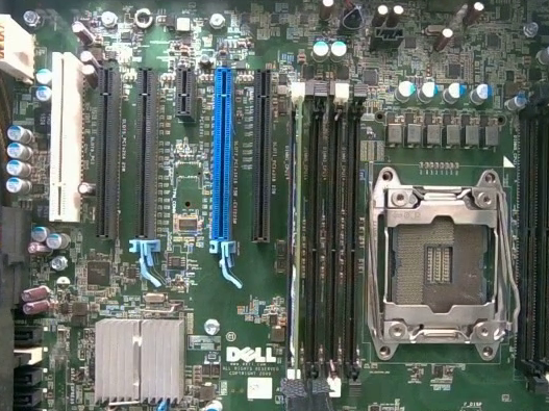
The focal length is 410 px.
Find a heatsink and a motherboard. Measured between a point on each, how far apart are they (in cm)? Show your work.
Heatsink: pixel (140, 354), depth ~ 21.2 cm
Motherboard: pixel (337, 187), depth ~ 21.9 cm
Gap across the image ~ 13.5 cm
Depth gap = 21.9 - 21.2 = 0.7 cm
Total distance = sqrt(gap across the image**2 + depth gap**2) = sqrt(13.5**2 + 0.7**2) = 13.5 cm
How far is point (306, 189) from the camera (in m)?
0.22
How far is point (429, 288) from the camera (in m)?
0.22
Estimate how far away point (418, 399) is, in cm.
22.2
